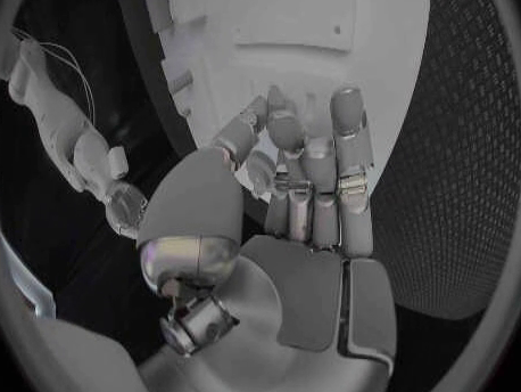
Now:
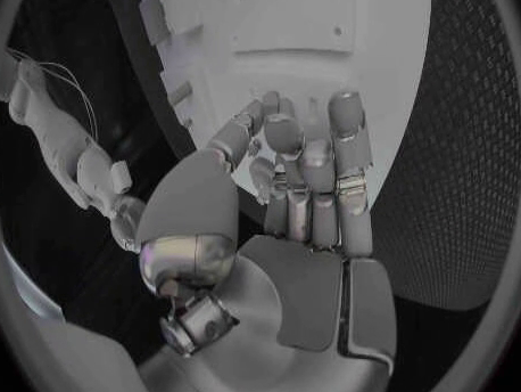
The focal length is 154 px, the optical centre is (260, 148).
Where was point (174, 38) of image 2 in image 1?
[177, 27]
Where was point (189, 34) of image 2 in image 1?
[192, 24]
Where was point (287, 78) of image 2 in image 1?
[286, 72]
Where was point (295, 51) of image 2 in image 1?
[295, 47]
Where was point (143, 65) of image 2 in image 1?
[145, 52]
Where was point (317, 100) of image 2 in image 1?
[315, 96]
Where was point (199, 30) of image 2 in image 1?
[203, 20]
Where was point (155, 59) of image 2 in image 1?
[156, 47]
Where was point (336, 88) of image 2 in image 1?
[336, 85]
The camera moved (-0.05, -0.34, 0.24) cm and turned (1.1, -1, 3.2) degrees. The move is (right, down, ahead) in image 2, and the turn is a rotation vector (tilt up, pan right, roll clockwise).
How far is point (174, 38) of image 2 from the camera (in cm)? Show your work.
In image 1: (177, 27)
Lens distortion: too large to triangulate
Depth by eye ≈ 19.5 cm
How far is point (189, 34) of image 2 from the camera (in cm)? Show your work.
In image 1: (192, 24)
Lens distortion: too large to triangulate
Depth by eye ≈ 17.1 cm
